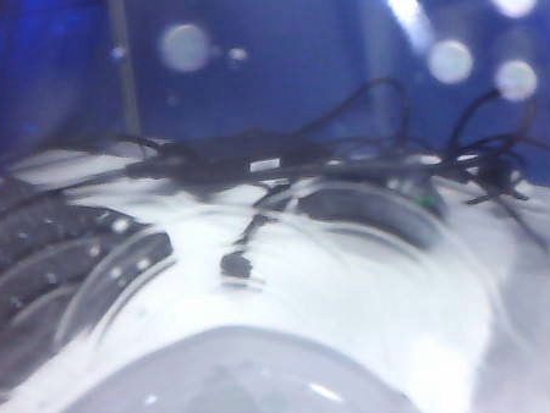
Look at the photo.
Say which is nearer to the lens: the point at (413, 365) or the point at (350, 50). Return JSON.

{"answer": "point at (413, 365)"}

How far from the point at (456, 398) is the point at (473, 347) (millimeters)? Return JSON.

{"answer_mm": 36}

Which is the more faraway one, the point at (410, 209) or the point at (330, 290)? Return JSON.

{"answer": "point at (410, 209)"}

